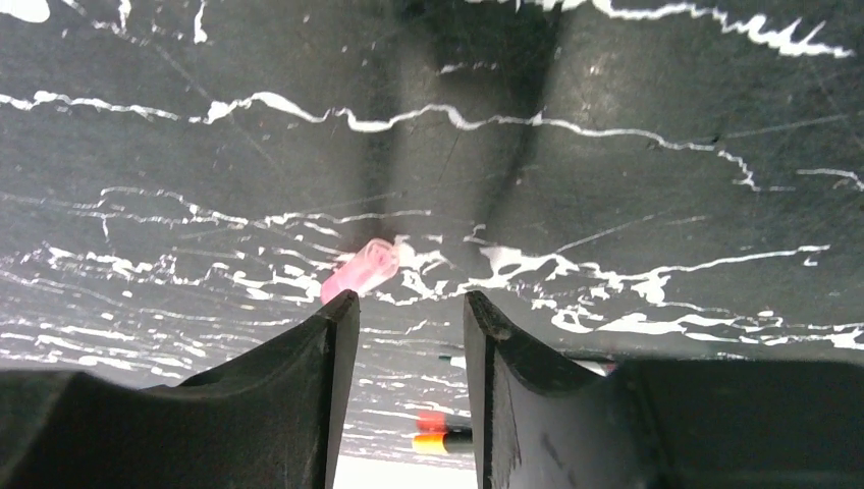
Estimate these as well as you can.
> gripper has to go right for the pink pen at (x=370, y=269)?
no
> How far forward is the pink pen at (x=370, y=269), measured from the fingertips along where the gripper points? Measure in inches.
0.3 inches
